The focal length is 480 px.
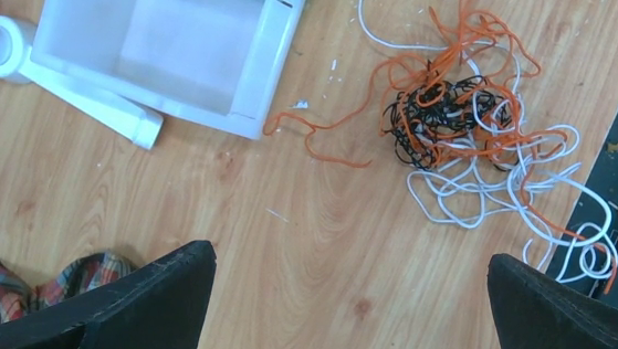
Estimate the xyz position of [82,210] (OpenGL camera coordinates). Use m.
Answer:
(-0.215, -0.035, -0.472)

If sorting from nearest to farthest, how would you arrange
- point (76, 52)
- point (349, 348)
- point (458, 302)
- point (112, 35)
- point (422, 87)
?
point (422, 87)
point (458, 302)
point (349, 348)
point (76, 52)
point (112, 35)

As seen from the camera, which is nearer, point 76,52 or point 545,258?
point 545,258

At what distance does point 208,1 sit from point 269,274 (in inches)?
9.49

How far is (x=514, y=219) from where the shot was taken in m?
0.342

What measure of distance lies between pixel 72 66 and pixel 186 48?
0.095 meters

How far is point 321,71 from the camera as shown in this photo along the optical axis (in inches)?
15.53

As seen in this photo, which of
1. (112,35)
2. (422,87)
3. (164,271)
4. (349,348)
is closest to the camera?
(164,271)

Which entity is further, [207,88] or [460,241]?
[207,88]

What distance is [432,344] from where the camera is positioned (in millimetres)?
360

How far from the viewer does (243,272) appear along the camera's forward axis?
1.360ft

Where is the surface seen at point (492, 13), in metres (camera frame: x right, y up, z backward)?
(0.134, 0.118, -0.342)

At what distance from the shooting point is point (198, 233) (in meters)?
0.430

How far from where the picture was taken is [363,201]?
38.1 cm

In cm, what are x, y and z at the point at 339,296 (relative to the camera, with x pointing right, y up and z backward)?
(2.6, -10.0, -38.6)

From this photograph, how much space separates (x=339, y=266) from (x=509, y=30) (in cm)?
22.3

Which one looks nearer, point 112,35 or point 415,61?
point 415,61

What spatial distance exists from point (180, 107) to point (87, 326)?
0.918ft

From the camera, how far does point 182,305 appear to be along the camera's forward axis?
126 mm

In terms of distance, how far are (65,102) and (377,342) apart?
14.48 inches

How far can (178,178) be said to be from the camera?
0.437 meters

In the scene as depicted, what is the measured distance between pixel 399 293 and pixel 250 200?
0.484ft

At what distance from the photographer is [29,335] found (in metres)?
0.077
